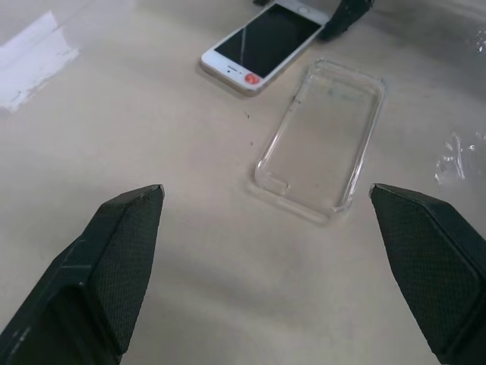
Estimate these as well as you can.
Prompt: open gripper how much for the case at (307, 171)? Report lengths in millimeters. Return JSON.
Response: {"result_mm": 57}

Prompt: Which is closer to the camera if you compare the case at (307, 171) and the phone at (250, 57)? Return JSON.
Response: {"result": "case"}

